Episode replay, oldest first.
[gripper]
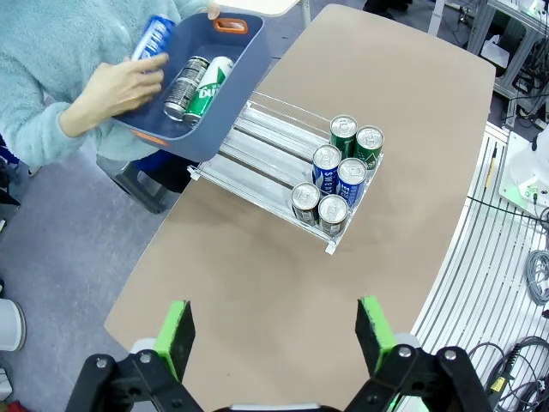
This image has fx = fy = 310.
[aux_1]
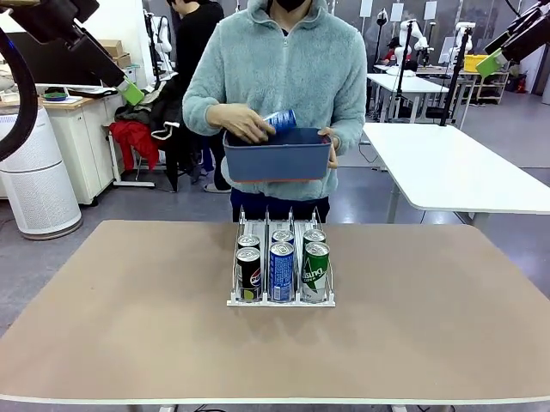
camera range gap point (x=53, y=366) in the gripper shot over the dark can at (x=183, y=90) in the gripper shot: 97.6 centimeters
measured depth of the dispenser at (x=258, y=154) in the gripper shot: 71.5 centimeters
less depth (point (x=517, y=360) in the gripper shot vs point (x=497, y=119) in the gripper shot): point (x=517, y=360) in the gripper shot
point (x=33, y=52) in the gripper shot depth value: 38.0 centimeters
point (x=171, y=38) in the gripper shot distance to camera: 49.0 centimeters
